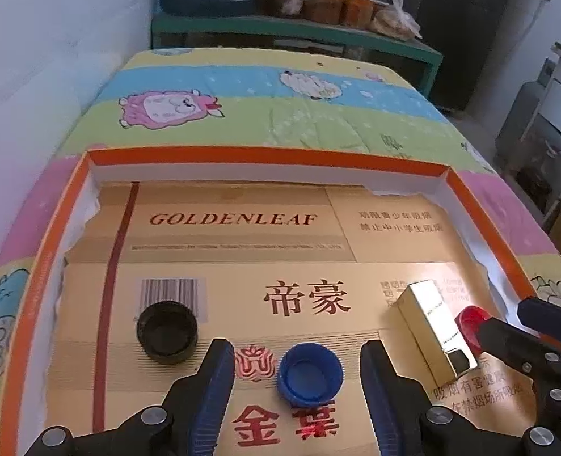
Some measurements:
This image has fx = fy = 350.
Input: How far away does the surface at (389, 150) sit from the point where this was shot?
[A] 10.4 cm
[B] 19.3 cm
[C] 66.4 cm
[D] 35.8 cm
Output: D
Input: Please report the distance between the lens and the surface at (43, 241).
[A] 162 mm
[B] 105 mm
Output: A
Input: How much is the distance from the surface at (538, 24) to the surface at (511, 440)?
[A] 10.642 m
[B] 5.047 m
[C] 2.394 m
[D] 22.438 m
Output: C
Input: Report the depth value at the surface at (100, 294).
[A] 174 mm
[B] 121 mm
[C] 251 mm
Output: A
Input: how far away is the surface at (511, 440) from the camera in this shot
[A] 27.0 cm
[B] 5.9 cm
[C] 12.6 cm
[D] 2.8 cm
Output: B
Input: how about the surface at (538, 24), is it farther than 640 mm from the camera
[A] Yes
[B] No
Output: A
